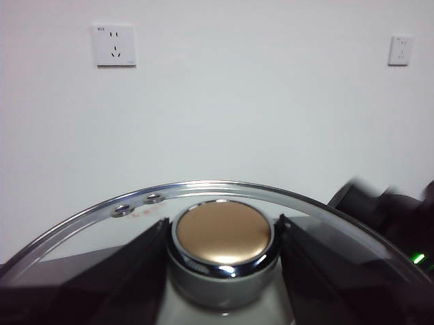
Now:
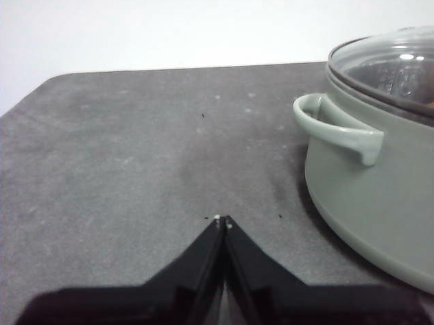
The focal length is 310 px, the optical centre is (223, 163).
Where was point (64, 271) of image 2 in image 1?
out of view
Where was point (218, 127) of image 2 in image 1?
out of view
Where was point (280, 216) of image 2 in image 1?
out of view
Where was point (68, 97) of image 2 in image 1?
out of view
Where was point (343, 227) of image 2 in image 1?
out of view
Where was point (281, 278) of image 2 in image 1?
on the gripper
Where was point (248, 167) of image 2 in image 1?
out of view
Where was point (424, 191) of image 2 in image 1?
out of view
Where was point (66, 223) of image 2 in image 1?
out of view
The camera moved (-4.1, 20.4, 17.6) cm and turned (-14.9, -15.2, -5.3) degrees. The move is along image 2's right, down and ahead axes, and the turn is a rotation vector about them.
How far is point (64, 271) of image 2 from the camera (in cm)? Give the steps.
In image 1: out of view, so can't triangulate
Estimated depth ~ 25.9 cm
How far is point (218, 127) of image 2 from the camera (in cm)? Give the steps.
In image 1: out of view, so can't triangulate
Estimated depth ~ 47.3 cm
